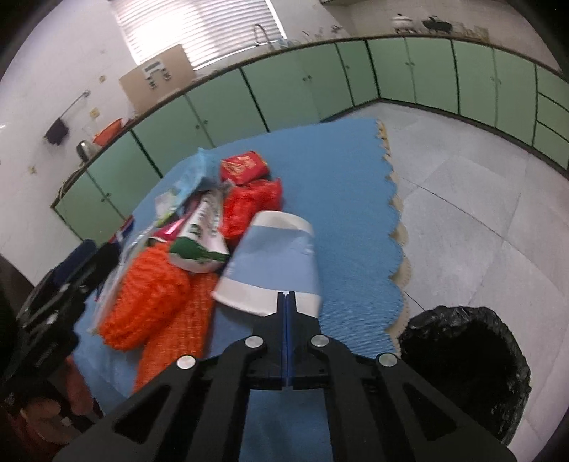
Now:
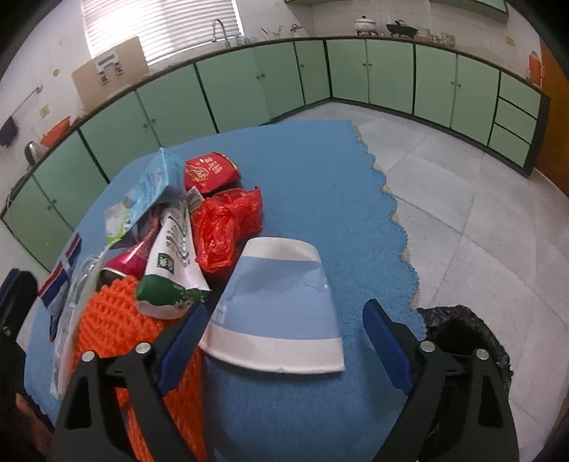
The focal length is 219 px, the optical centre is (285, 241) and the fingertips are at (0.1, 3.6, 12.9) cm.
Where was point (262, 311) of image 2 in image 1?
[258, 266]
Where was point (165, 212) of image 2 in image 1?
[203, 197]
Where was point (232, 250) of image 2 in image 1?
[246, 223]
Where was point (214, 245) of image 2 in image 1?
[232, 219]
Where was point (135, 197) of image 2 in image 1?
[180, 187]
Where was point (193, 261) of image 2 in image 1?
[219, 232]
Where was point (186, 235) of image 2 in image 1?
[219, 215]
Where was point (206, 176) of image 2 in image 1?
[242, 171]
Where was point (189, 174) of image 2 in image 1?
[227, 169]
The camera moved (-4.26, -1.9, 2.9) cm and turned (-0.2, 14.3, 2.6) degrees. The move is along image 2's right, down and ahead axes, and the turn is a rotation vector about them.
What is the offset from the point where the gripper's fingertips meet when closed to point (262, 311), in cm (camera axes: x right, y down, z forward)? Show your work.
Same point in image 1: (258, 266)
Lens distortion: small
Without the rotation = (258, 266) rotated by (0.2, -14.3, -2.6) degrees = (201, 269)
Disparity in x = 201 − 262 = -61 px
Pixels from centre = 201 − 285 = -84 px
Depth = (focal length × move right − pixels from centre × move ahead) / disparity = (219 × (-4.26) − (-84) × 2.9) / (-61) = (-932.94 − (-243.6)) / (-61) = -689.34 / (-61) = 11.3 cm
Right of the camera = (x − centre x) × depth / focal length = (262 − 285) × 11.3 / 219 = -1.2 cm
Down from the camera = (y − centre y) × depth / focal length = (311 − 241) × 11.3 / 219 = 3.6 cm
Offset = (right, down, depth) − fingertips = (-1.2, 3.6, 11.3) − (0.1, 3.6, 12.9) = (-1.3, 0.0, -1.6) cm
Between the fingers? yes
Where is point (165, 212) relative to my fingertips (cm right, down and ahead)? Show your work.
Same point in image 1: (203, 197)
Lens distortion: too large to triangulate
Depth ≈ 16.7 cm
Right of the camera ≈ -10.2 cm
Down from the camera ≈ -2.5 cm
Offset = (right, down, depth) − fingertips = (-10.2, -2.5, 16.7) − (0.1, 3.6, 12.9) = (-10.3, -6.1, 3.8) cm
Between the fingers? no
